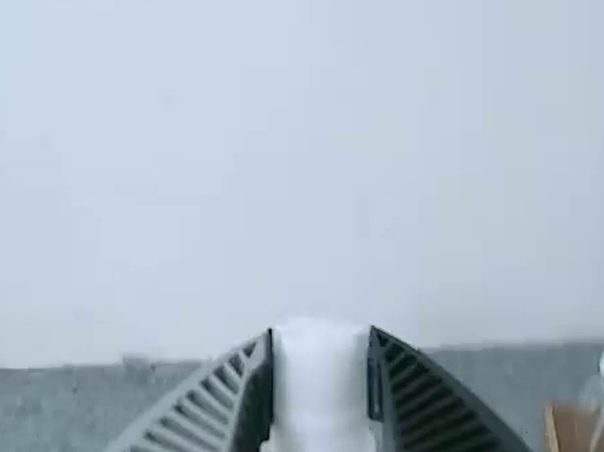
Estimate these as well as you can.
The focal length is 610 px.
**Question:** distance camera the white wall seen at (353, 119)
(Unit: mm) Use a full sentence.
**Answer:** The white wall seen at (353, 119) has a depth from the camera of 473 mm.

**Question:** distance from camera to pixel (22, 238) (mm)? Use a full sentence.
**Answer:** The distance between the lens and pixel (22, 238) is 549 mm.

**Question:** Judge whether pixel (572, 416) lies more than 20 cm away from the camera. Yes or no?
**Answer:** Yes.

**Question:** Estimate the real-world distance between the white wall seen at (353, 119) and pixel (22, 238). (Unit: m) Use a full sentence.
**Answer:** The direct distance between the white wall seen at (353, 119) and pixel (22, 238) works out to 0.305 m.

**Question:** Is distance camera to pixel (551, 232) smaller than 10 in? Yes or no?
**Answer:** No.

